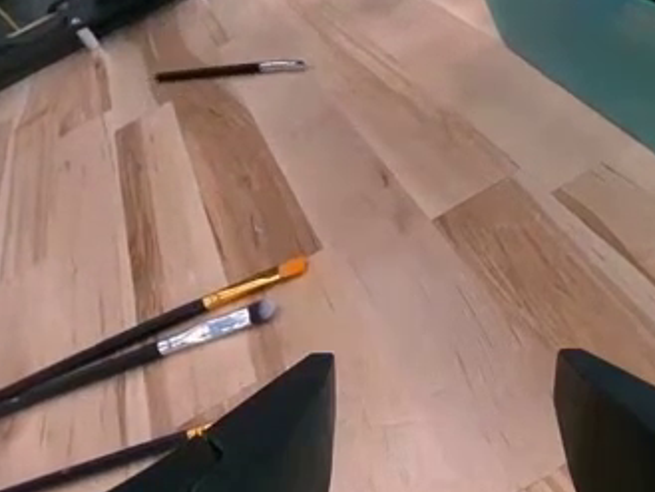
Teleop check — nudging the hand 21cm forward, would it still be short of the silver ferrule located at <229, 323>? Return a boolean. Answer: false
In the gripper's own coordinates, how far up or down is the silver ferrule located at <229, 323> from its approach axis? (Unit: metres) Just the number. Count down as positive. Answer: +0.059
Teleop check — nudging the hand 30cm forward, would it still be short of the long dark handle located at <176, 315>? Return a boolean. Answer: false
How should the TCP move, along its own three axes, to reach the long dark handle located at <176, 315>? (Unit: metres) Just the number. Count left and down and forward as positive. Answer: +0.105, +0.062, +0.154
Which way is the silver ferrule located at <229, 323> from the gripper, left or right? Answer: left
